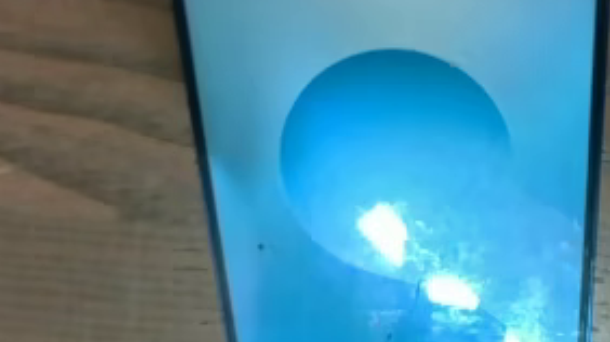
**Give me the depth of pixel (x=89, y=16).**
14.3 cm

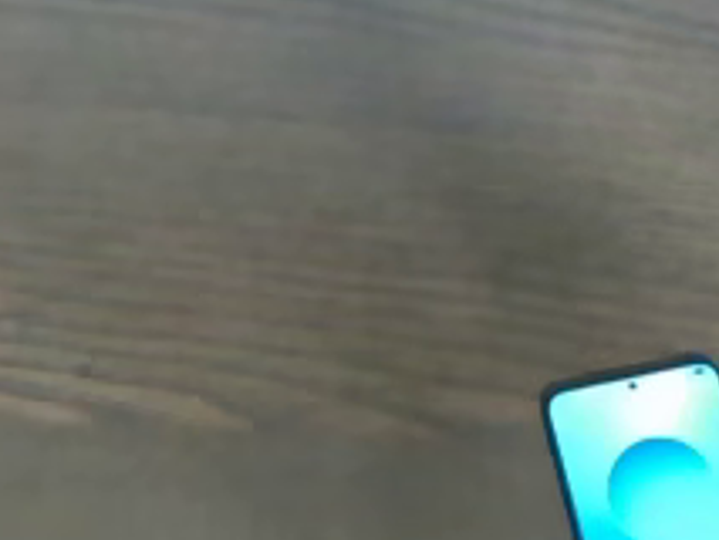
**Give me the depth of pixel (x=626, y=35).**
52.1 cm

